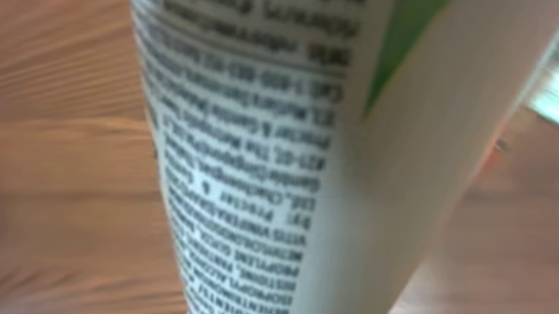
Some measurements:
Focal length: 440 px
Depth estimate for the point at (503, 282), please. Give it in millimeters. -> 348 mm
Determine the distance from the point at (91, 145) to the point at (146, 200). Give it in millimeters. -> 76 mm
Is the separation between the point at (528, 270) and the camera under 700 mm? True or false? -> True
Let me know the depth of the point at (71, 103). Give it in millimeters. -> 414 mm
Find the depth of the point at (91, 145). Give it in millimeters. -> 417 mm
